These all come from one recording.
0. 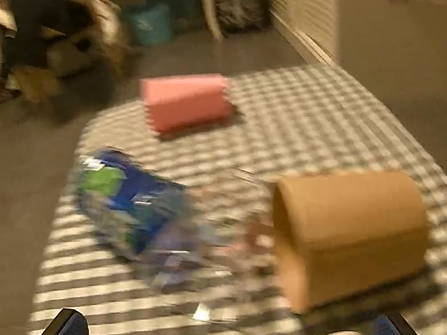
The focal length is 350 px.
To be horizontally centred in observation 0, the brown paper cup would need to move left.
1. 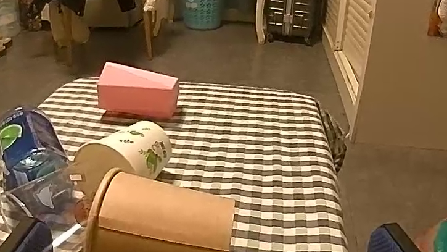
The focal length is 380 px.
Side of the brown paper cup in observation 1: left.
